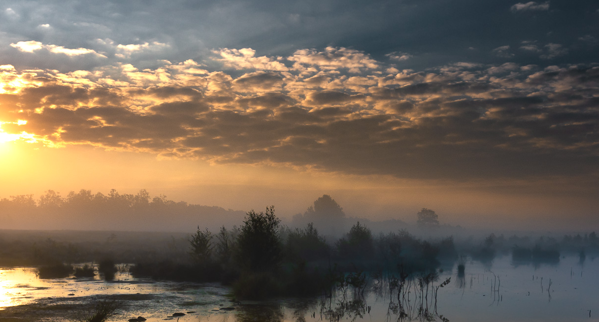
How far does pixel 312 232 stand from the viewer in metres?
48.1

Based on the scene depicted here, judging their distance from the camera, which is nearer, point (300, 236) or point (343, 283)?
point (343, 283)

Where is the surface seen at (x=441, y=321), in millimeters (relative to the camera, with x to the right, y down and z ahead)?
(6010, 6809, 19611)

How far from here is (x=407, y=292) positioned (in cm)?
2859

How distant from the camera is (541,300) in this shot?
84.0 ft

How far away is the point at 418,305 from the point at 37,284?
23.1 metres

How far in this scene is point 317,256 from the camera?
47.3 m

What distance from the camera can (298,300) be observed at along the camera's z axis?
26061 mm

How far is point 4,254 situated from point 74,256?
5.89 m

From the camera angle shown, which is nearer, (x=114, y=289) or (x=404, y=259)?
(x=114, y=289)

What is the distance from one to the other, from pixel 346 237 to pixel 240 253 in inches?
1015

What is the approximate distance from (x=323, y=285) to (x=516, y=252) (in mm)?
53758

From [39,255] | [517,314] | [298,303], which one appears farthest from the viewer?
[39,255]

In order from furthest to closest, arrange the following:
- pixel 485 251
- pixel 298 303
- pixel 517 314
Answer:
1. pixel 485 251
2. pixel 298 303
3. pixel 517 314

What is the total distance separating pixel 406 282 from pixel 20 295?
23.1m

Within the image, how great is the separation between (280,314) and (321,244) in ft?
87.9

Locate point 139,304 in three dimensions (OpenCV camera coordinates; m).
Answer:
(-7.31, 6.76, 23.50)

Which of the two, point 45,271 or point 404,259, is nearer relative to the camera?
point 45,271

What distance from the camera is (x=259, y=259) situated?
3276cm

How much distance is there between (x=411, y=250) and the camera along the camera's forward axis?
60.9m

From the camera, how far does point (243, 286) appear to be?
1067 inches

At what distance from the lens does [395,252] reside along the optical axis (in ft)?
154

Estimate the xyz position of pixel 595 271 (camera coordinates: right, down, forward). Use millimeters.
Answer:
(30398, 11459, 45928)
